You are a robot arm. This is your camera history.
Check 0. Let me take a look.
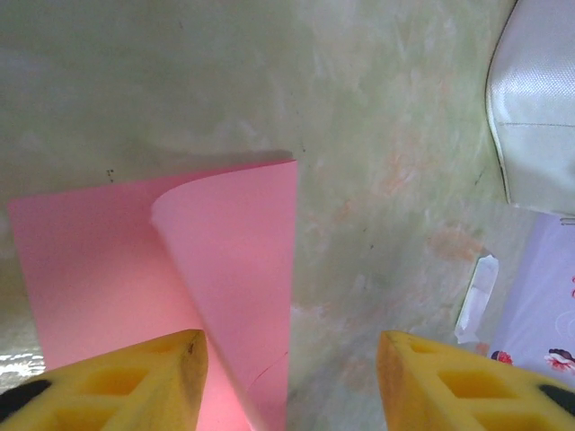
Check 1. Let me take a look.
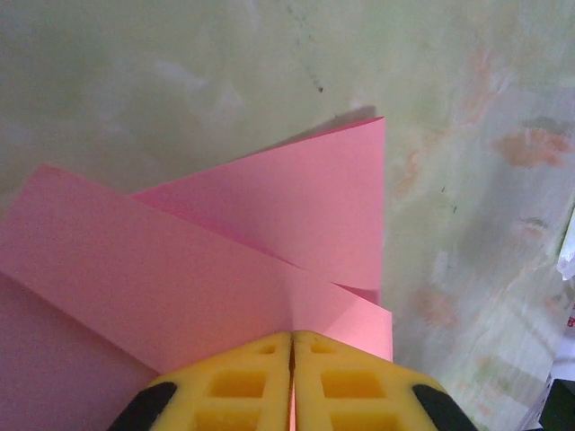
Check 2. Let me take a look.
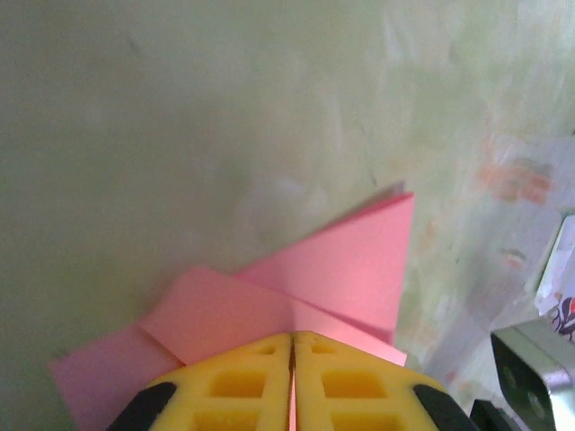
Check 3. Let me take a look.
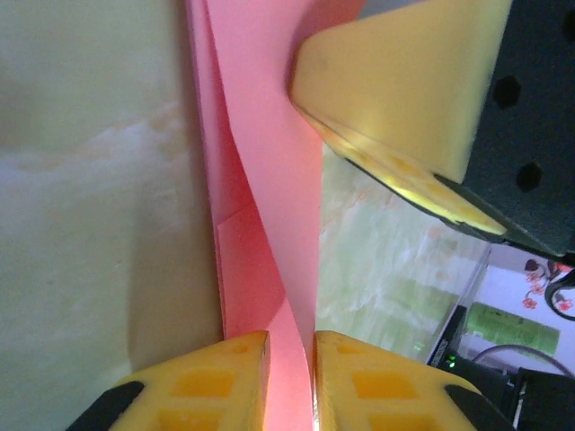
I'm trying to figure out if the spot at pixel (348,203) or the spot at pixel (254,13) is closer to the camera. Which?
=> the spot at pixel (254,13)
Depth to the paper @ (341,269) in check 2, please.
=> approximately 10.0 cm
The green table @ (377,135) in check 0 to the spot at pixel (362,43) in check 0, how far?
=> approximately 4.8 cm
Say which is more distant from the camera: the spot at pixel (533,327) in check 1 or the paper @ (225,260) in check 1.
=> the spot at pixel (533,327) in check 1
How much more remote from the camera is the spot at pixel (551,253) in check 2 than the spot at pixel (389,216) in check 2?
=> approximately 23.5 cm
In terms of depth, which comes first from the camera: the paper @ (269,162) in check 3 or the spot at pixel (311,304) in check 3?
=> the paper @ (269,162) in check 3
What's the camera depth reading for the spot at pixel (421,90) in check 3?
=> approximately 6.4 cm
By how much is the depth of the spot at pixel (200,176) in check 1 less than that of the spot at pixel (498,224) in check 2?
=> 12.9 cm
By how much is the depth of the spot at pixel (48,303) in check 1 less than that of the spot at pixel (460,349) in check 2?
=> 16.7 cm
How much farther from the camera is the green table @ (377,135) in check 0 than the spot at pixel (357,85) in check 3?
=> 12.1 cm
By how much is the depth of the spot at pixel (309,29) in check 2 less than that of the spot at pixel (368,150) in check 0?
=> 12.1 cm
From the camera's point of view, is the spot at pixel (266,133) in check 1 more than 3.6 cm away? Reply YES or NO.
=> YES
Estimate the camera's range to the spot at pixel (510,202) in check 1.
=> approximately 18.8 cm
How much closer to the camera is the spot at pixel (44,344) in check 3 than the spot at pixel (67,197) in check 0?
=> 4.0 cm
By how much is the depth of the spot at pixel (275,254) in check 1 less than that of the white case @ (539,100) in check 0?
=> 18.6 cm
